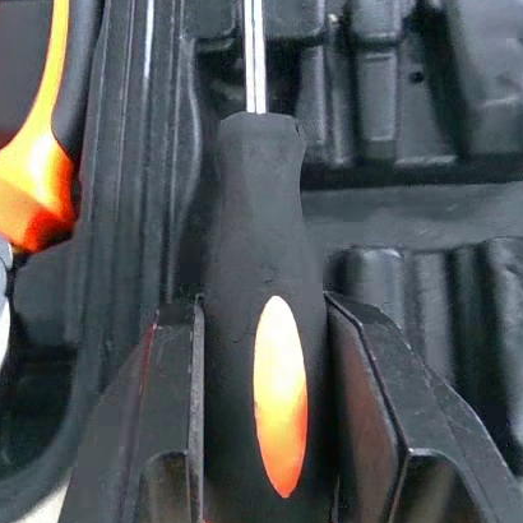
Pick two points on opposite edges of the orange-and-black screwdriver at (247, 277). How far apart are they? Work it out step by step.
Actual size: about 1.9 cm
Endpoints: (207, 277), (320, 277)
Size in pixels = 320 - 207 = 113 px
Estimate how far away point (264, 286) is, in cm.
8.0
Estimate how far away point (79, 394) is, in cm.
9.5
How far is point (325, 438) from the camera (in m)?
0.08
